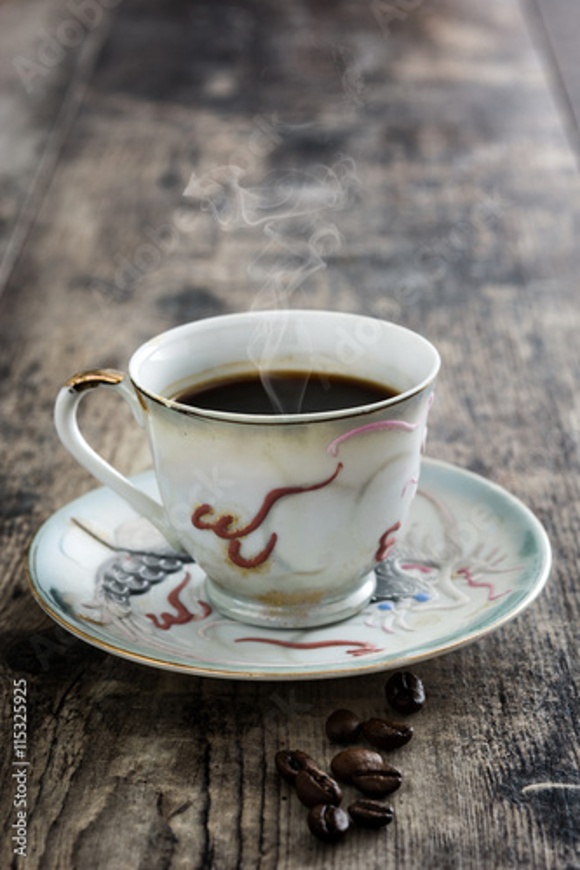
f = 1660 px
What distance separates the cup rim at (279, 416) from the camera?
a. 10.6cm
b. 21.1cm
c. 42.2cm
c.
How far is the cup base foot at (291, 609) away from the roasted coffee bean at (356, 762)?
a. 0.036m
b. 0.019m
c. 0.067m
c.
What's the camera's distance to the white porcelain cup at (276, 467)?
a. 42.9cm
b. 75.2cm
a.
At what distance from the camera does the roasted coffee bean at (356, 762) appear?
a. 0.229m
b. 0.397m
b.
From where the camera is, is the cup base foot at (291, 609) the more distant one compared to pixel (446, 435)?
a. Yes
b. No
b.
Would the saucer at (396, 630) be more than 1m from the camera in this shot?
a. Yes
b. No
b.
